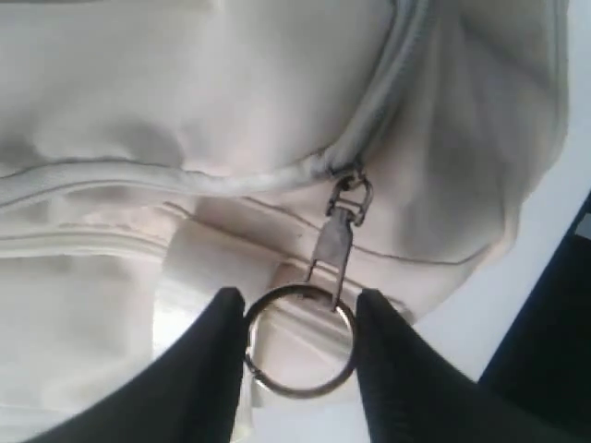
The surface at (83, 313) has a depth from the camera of 8 inches.
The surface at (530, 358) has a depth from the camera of 12 inches.
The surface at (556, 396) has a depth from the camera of 12 inches.
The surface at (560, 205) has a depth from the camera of 12 inches.
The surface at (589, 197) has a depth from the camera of 12 inches.
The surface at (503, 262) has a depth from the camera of 12 inches.
